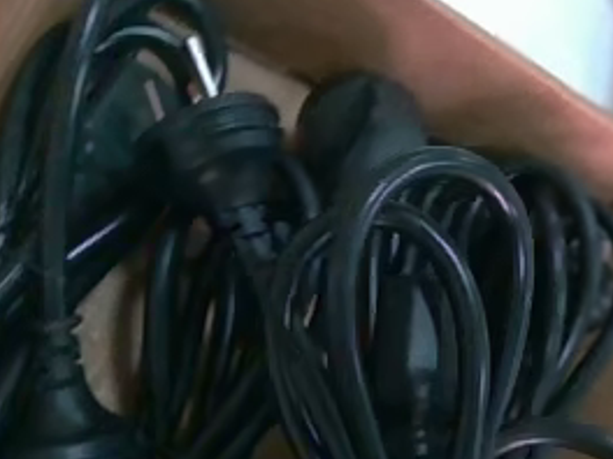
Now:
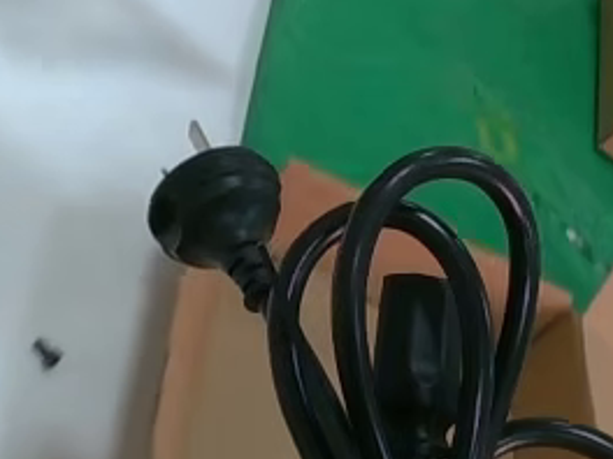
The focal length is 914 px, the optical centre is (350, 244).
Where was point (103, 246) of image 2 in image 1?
out of view
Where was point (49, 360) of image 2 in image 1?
out of view
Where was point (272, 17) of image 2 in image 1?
out of view
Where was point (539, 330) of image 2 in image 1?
out of view
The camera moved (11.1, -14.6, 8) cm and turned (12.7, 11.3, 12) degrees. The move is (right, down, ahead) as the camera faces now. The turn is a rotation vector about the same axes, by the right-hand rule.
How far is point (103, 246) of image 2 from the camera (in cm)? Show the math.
In image 1: out of view, so can't triangulate
Estimated depth ~ 40.4 cm
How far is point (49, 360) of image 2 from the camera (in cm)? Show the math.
In image 1: out of view, so can't triangulate
Estimated depth ~ 35.8 cm
